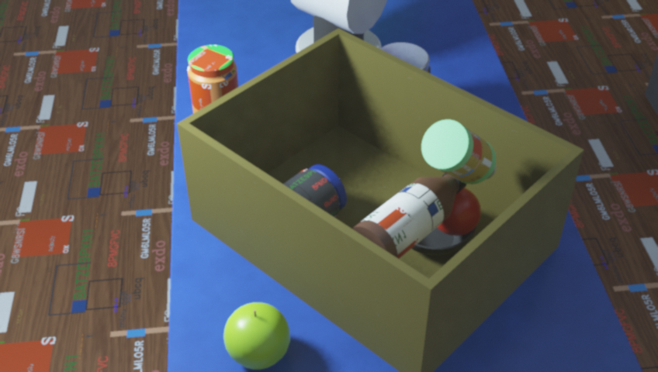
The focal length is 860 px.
The bottle at (411, 214): more than 1500mm from the lens or not? Reply YES or NO. -> NO.
is the spot at pixel (358, 194) further away than 2000mm from cam
Reply YES or NO. -> NO.
What distance separates the spot at pixel (600, 47) from the camera? (in mm) -> 2676mm, roughly.
Along the viewing direction, how far away is the spot at pixel (492, 54)? (in mm) -> I'd say 1484mm.
What depth does the camera see the spot at pixel (466, 288) at? (in mm) -> I'd estimate 951mm.
How far from the camera would you say the spot at pixel (541, 154) is? (in mm) -> Its depth is about 1069mm.
Quick one: depth of the spot at pixel (315, 67)? (in mm) -> Close to 1217mm.
